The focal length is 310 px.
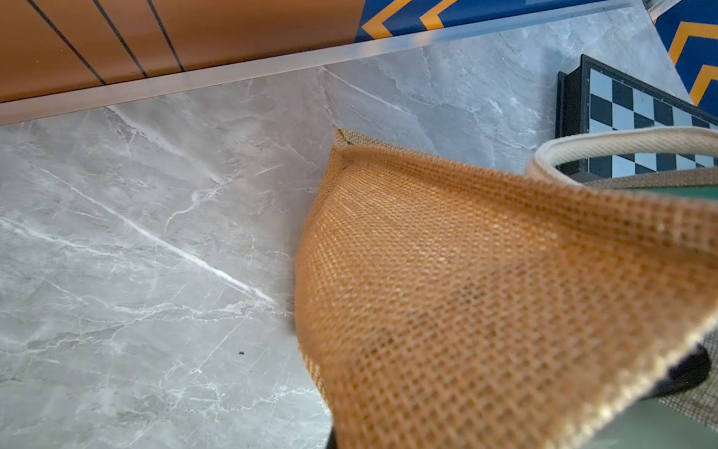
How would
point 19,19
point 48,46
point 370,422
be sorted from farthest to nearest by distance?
point 48,46, point 19,19, point 370,422

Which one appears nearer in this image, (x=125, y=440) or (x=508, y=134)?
(x=125, y=440)

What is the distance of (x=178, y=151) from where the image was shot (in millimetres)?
297

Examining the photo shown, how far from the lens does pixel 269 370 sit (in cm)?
28.7

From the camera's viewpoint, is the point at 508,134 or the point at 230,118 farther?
the point at 508,134

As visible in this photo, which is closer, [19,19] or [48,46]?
[19,19]

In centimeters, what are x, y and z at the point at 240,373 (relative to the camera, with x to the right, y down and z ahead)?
(-10.3, 12.1, 28.2)

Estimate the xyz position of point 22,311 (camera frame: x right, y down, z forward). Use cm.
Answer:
(-26.4, 6.3, 25.7)

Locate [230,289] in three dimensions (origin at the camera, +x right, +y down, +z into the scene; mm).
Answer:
(-116, 55, 290)

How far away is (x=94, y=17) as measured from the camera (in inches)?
9.65

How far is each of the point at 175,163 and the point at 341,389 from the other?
0.291 meters

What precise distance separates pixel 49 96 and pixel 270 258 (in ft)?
0.781

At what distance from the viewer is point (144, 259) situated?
0.279m

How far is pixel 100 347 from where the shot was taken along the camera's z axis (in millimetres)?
264

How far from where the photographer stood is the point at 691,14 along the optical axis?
499 mm

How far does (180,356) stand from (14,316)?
125 millimetres

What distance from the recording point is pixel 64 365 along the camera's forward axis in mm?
257

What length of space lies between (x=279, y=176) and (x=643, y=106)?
481 millimetres

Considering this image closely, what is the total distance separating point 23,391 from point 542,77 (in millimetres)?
620

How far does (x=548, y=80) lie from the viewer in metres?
0.414

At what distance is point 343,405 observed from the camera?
7.4 centimetres

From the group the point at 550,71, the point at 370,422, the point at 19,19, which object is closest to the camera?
the point at 370,422

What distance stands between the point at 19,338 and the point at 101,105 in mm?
191
